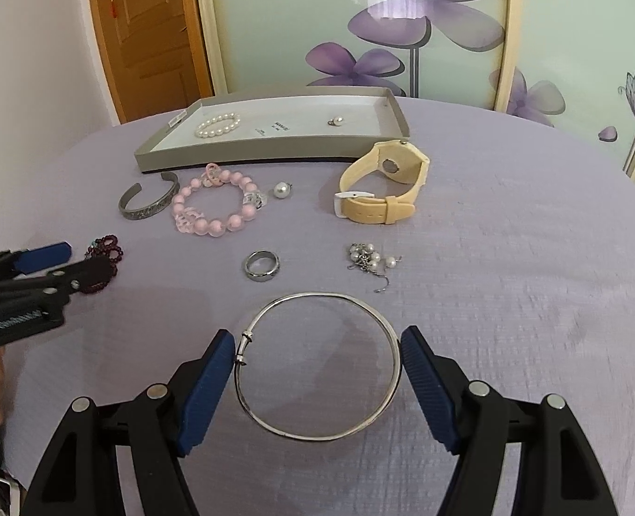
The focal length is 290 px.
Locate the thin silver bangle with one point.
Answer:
[319, 366]

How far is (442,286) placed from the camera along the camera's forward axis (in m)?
0.160

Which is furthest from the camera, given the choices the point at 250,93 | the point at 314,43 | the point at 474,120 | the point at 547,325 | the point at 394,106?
the point at 314,43

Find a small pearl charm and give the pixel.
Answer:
(336,121)

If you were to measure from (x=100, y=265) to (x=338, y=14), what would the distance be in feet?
2.492

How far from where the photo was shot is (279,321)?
0.152 m

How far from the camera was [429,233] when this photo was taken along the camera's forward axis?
190mm

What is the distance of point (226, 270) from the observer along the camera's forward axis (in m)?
0.178

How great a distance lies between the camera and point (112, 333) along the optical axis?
14.7 cm

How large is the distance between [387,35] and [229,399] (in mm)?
814

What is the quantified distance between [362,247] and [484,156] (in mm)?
213

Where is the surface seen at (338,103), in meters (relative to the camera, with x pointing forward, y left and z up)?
(0.370, -0.030, 0.221)

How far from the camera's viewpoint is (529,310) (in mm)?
142

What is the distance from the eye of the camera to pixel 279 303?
16.0 cm

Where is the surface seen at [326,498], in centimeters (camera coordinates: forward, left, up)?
(9.0, -0.4, -10.1)

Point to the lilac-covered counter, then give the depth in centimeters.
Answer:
[528, 281], 15.6 centimeters

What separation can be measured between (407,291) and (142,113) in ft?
5.971

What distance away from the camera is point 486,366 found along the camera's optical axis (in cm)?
12.4

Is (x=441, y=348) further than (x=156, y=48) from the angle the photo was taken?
No

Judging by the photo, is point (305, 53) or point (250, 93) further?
point (305, 53)

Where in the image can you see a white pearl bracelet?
(218, 123)
